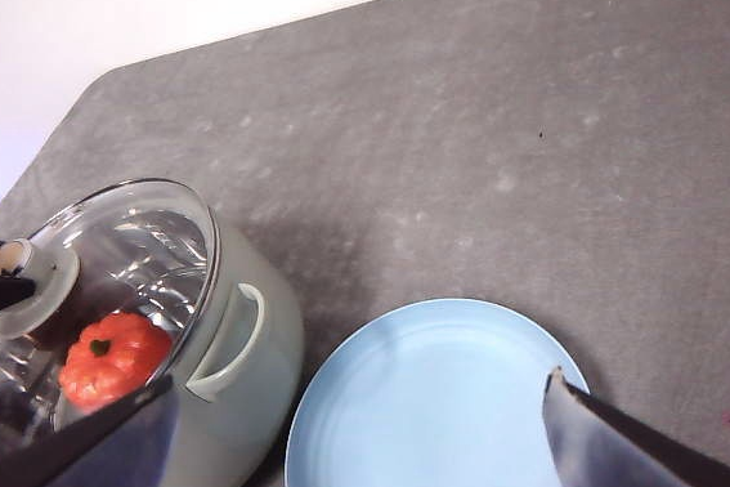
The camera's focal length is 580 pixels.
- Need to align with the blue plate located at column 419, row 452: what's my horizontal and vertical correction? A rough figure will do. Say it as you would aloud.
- Right four centimetres / down seventeen centimetres.
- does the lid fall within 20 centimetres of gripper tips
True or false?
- False.
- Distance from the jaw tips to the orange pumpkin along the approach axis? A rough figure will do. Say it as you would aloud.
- Twenty-four centimetres.
